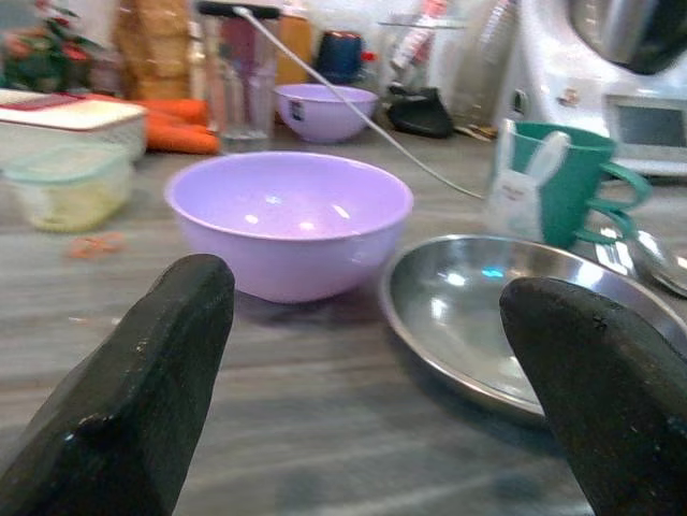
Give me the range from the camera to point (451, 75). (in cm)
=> Maybe 70.2 cm.
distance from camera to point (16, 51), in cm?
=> Looks like 53.0 cm.
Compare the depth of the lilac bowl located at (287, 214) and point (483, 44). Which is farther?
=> Point (483, 44) is the more distant one.
